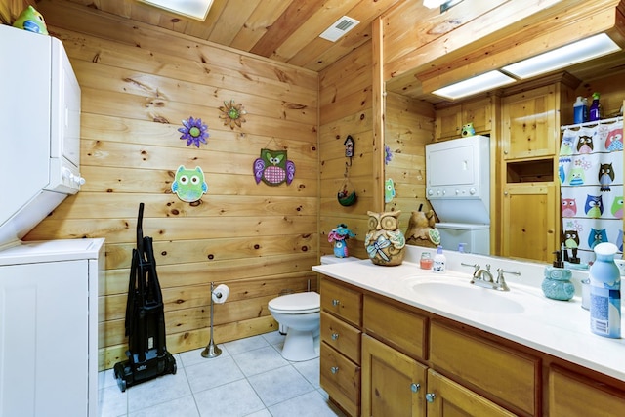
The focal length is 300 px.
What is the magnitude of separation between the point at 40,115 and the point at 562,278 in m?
2.27

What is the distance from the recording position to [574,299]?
1.18 m

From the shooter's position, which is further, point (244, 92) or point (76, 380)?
point (244, 92)

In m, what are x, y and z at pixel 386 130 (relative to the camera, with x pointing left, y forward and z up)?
(-0.51, 2.08, 0.54)

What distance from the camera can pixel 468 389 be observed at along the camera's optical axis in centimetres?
102

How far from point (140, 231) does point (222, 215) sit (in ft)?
2.10

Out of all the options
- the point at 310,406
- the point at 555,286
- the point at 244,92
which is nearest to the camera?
the point at 555,286

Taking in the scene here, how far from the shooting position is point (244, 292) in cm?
263

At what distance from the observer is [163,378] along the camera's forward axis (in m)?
2.04

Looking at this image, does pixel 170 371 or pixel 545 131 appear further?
pixel 170 371

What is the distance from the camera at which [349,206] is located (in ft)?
8.63

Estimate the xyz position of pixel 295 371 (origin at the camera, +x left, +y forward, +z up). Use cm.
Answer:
(12, 213, -114)

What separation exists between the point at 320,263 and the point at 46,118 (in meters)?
2.21

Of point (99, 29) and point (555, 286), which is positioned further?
point (99, 29)

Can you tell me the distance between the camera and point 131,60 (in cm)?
218

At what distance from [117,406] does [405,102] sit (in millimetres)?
2540

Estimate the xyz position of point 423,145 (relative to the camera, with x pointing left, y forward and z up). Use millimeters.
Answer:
(-682, 1866, 391)

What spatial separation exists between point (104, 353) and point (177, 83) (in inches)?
79.2

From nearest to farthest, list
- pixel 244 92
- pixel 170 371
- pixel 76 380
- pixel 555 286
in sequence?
pixel 555 286
pixel 76 380
pixel 170 371
pixel 244 92

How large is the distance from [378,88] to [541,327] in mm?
1697

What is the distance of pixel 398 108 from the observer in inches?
78.7

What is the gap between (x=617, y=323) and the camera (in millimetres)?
844

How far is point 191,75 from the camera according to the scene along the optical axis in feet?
7.86
